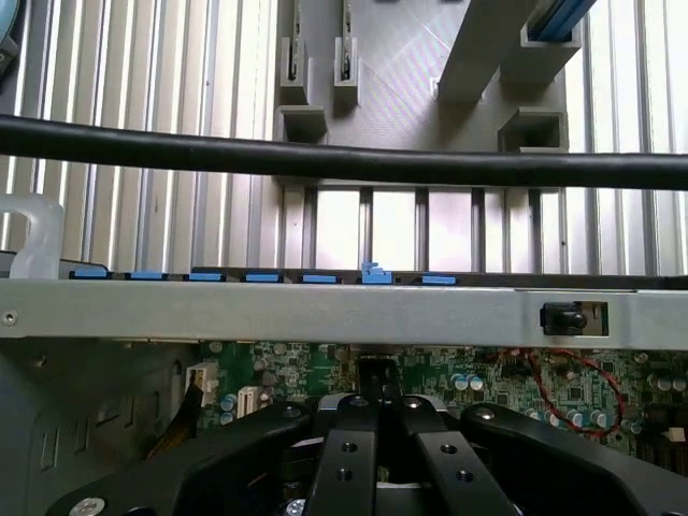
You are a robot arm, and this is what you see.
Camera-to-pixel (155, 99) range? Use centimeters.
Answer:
Around 30.6 cm.
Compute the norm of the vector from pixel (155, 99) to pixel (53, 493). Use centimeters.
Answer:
Around 25.7 cm.
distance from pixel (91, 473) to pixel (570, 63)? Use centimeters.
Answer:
Around 38.4 cm.
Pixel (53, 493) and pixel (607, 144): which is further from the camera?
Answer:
Pixel (607, 144).
